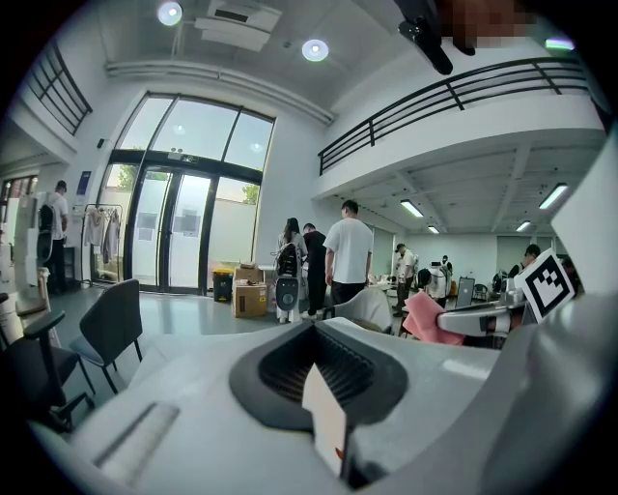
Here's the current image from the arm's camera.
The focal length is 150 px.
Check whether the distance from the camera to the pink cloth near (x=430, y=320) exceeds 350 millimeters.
no
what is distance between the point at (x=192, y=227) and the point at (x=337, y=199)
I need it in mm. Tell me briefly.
From the point at (x=192, y=227) to the point at (x=337, y=199) it is 3291 millimeters.
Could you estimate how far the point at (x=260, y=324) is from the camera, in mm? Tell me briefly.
From the viewpoint of this photo, the point at (x=260, y=324) is 1782 millimeters away.
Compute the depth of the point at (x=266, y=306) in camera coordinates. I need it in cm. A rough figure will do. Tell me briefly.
From the viewpoint of this photo, the point at (x=266, y=306) is 211 centimeters away.
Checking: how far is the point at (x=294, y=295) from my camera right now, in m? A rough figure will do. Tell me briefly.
The point at (x=294, y=295) appears at a camera distance of 1.86 meters.
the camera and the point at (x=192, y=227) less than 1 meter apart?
no
